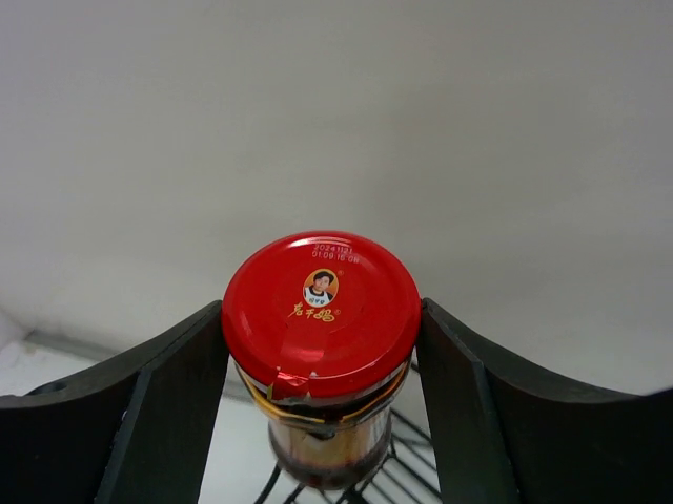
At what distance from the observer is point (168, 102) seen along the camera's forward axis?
0.885ft

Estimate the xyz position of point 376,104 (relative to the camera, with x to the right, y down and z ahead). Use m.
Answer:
(0.021, -0.082, 0.227)

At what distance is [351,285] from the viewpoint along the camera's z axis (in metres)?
0.14

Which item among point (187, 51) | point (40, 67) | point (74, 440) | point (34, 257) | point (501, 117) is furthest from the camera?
point (34, 257)

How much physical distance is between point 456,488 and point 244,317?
2.92 inches

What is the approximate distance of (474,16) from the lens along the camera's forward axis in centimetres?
18.3

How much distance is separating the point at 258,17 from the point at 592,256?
238 millimetres

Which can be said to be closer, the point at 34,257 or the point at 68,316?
the point at 34,257

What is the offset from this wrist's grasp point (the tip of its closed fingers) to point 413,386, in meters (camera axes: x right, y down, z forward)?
(0.083, 0.118, 0.283)

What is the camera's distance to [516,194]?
23.9 cm

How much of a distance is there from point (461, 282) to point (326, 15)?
0.20m

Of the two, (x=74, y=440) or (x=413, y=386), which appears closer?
(x=74, y=440)

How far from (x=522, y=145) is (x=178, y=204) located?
262 mm

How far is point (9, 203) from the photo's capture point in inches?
16.85

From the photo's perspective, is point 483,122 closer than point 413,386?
Yes

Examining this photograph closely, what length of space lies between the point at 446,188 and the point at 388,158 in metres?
0.04

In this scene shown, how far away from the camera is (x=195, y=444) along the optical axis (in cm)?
10.5

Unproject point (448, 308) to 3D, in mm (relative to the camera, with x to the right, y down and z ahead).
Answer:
(87, 42, 330)

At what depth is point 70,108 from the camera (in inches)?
11.90

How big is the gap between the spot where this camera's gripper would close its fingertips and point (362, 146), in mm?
132

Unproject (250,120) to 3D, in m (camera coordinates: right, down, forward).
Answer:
(-0.055, -0.085, 0.260)

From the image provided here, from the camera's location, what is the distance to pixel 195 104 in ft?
0.87

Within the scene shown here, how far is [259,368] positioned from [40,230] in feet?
1.48

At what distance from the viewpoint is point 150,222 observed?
1.222ft

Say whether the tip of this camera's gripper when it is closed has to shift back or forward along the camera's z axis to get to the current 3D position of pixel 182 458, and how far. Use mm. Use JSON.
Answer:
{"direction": "back", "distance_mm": 52}

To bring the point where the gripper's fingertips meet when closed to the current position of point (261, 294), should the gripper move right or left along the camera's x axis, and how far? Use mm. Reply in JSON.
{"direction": "left", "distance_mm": 20}

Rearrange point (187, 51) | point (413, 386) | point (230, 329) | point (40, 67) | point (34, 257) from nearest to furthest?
point (230, 329)
point (187, 51)
point (40, 67)
point (413, 386)
point (34, 257)
